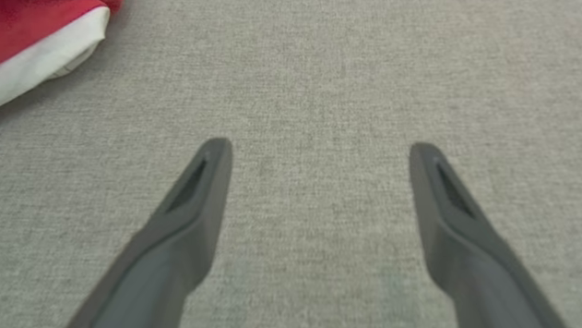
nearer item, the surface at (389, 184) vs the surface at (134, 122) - The surface at (389, 184).
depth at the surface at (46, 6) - 19.1 centimeters.
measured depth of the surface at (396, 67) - 19.3 centimeters.
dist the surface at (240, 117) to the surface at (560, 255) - 12.2 centimeters.
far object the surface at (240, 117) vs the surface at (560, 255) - The surface at (240, 117).
